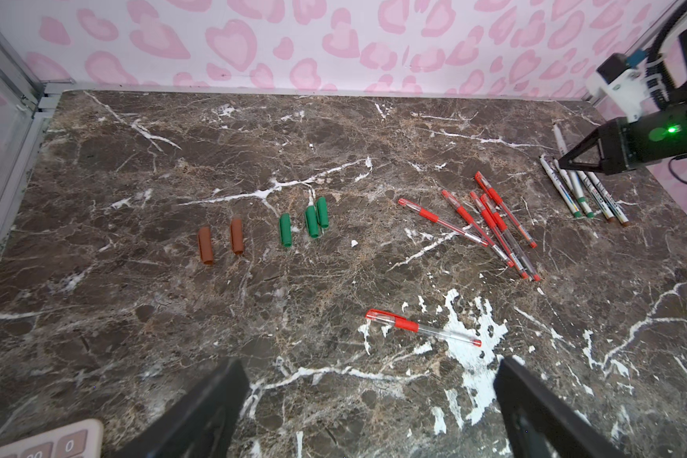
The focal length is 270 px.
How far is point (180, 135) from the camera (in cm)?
38.8
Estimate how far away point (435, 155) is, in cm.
48.6
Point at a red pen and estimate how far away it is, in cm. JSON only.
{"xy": [484, 184], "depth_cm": 46.6}
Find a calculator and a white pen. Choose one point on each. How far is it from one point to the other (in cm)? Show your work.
Calculator: at (73, 440), depth ≈ 21.4 cm
White pen: at (547, 167), depth ≈ 52.8 cm
Gap in the image plane ≈ 65.2 cm
Depth gap = 52.8 - 21.4 = 31.4 cm
Distance = sqrt(gap in the image plane^2 + depth gap^2) = sqrt(65.2^2 + 31.4^2) = 72.4 cm
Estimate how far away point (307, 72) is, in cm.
49.4
